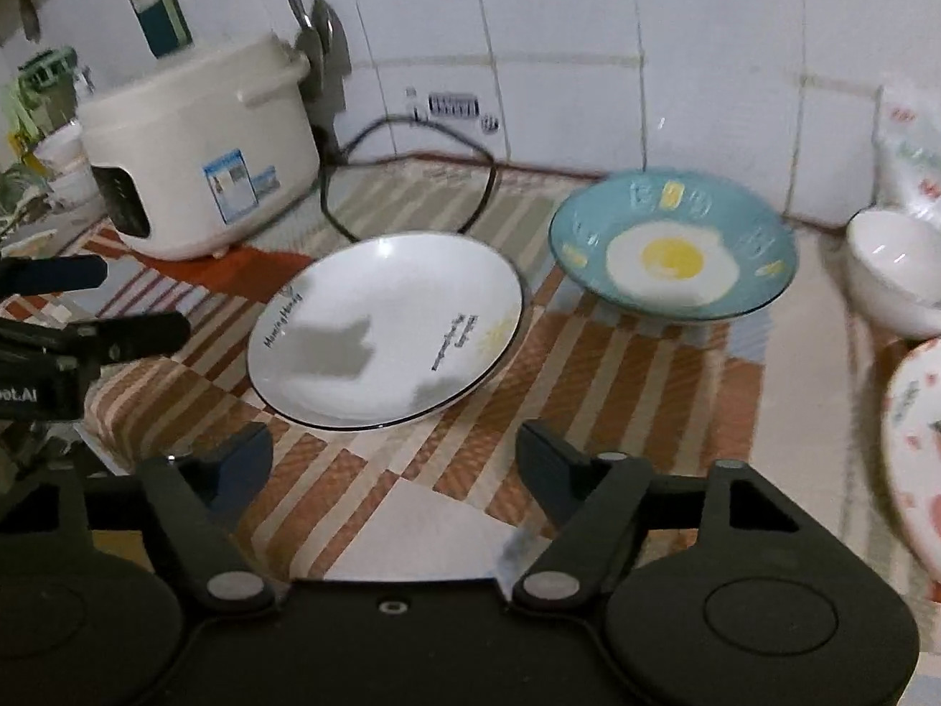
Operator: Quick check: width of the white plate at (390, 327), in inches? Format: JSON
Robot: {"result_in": 7.9}
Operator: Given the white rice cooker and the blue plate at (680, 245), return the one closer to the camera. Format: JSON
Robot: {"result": "blue plate"}
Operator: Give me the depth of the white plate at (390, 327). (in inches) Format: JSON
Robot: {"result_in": 16.1}
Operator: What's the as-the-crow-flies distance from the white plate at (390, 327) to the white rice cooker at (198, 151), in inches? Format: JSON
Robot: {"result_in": 10.4}
